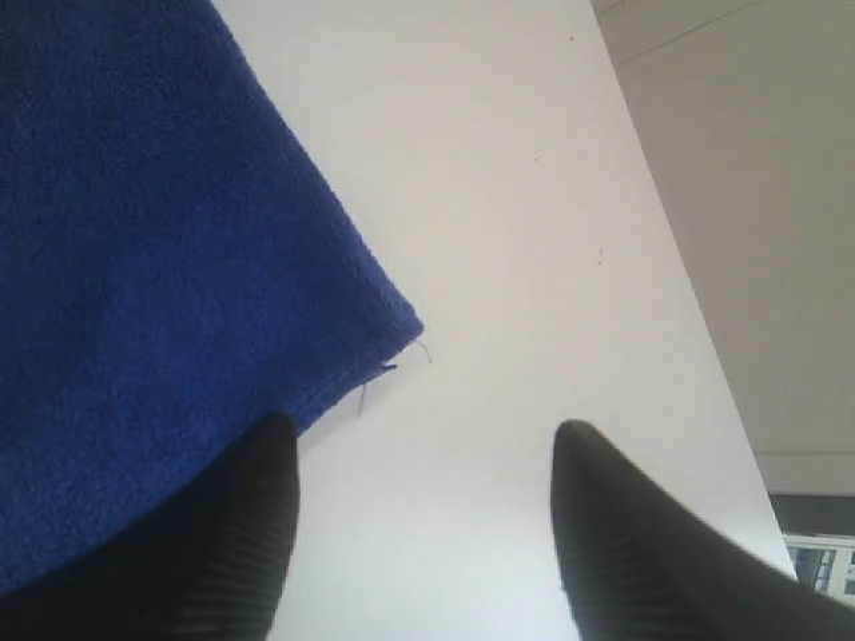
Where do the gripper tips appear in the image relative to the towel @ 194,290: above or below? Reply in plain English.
In the image, the gripper tips are below the towel @ 194,290.
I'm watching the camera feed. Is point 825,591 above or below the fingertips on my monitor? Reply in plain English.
Point 825,591 appears below the fingertips in the camera image.
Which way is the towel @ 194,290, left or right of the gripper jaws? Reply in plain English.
Relative to my fingers, the towel @ 194,290 is on my left.
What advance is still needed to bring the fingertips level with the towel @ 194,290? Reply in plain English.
Moving straight along its axis, the tool tip reaches the level of the towel @ 194,290 after 2.2 inches.
